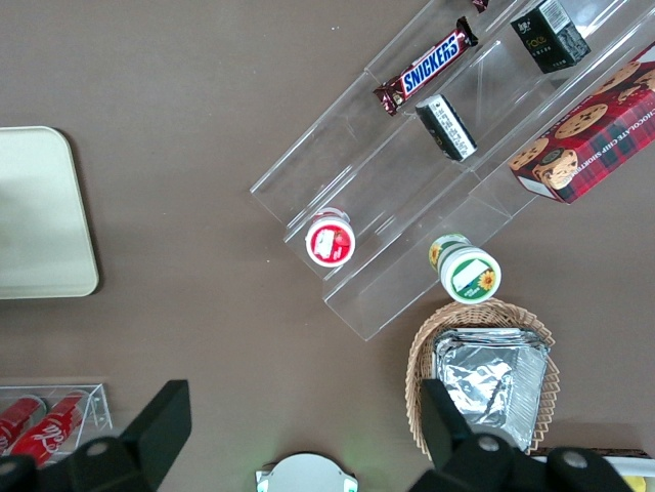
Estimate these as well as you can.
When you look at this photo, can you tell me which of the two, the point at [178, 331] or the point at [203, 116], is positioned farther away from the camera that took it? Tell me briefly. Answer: It's the point at [178, 331].
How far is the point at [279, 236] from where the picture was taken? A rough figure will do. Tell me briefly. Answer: Close to 24 inches.
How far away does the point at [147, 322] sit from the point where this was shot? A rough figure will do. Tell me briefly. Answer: Roughly 25 inches.
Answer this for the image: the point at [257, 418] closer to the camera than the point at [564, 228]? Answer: No
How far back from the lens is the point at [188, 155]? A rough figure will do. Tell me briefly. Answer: 22 inches, roughly.
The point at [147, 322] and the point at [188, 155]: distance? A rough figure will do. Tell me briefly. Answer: About 11 inches apart.
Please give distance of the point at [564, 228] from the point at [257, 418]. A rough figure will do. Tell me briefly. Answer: 22 inches
